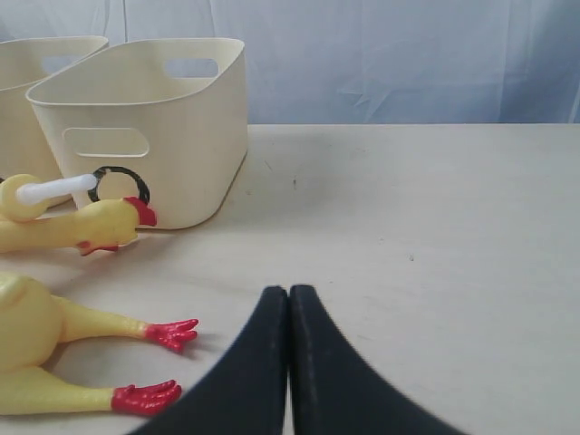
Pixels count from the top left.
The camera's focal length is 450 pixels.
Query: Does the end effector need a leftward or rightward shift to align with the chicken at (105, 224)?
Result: Confirmed: left.
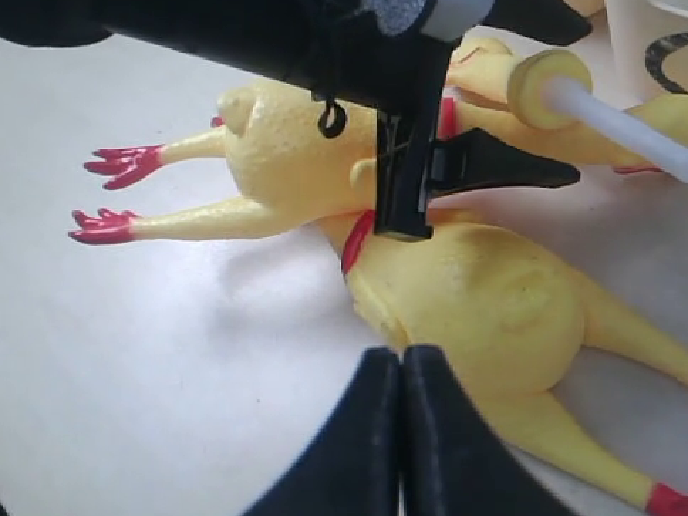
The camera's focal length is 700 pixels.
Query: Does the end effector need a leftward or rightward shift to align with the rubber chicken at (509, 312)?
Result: Confirmed: right.
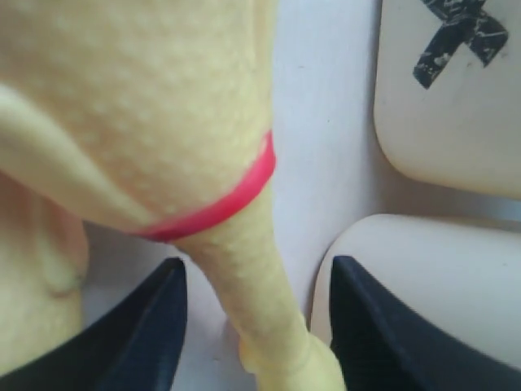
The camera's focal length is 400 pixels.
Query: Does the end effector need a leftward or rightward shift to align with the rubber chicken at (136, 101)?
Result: Confirmed: left.
